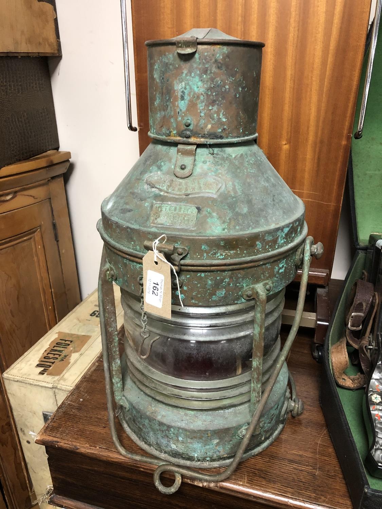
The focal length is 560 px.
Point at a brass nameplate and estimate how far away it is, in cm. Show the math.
Location: (185, 185)
Endpoints: (146, 182), (222, 187)
Span in the image = sqrt((222 - 146)**2 + (187 - 182)**2) = 76 px
True span ~ 9.4 cm
Distance from the camera = focal length * true span / span in the image = 560 * 9.4 / 76 = 69.3 cm
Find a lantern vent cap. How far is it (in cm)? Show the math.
Location: (205, 38)
Endpoints: (146, 41), (264, 43)
Span in the image = sqrt((264 - 146)**2 + (43 - 41)**2) = 118 px
True span ~ 14.5 cm
Distance from the camera = focal length * true span / span in the image = 560 * 14.5 / 118 = 68.8 cm
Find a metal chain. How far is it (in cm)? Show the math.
Location: (144, 325)
Endpoints: (141, 276), (146, 358)
Span in the image = sqrt((146 - 141)**2 + (358 - 276)**2) = 82 px
True span ~ 10.6 cm
Distance from the camera = focal length * true span / span in the image = 560 * 10.6 / 82 = 72.4 cm
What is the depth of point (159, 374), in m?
0.797
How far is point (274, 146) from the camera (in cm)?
90.8
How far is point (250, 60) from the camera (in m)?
0.692
